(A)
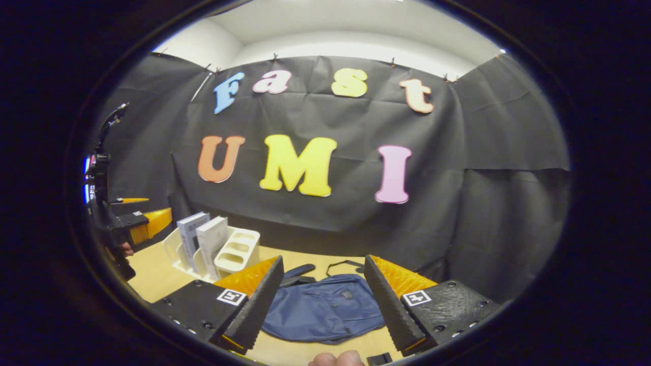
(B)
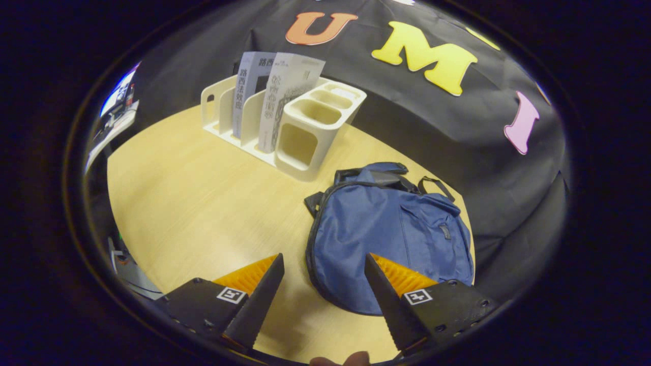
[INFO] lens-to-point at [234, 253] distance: 23 cm
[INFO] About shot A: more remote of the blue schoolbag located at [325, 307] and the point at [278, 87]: the point at [278, 87]
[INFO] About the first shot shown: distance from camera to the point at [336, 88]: 70 cm
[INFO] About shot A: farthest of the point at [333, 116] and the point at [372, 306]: the point at [333, 116]
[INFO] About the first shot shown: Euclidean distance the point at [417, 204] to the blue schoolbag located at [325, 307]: 65 cm
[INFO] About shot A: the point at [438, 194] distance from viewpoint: 69 cm
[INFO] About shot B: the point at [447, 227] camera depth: 33 cm
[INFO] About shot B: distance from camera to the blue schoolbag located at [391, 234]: 29 cm
